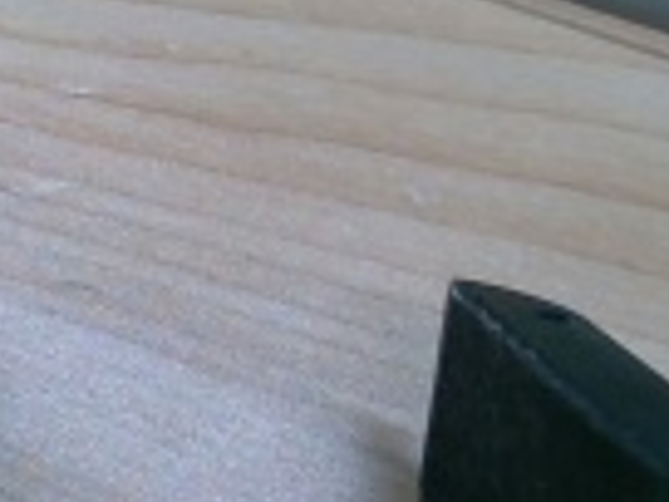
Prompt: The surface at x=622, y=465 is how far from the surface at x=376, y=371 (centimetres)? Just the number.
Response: 4.5

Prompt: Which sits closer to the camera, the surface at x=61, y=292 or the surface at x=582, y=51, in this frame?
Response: surface at x=61, y=292

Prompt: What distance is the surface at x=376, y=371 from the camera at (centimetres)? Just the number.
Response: 11.7

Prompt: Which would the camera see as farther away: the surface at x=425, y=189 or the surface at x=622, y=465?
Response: surface at x=425, y=189

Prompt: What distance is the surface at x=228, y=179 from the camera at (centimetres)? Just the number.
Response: 12.7

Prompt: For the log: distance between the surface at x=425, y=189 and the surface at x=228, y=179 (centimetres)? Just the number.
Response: 2.3

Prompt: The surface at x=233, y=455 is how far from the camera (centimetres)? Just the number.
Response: 10.8

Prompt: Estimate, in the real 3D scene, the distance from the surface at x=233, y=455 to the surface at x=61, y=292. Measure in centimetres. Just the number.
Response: 2.6

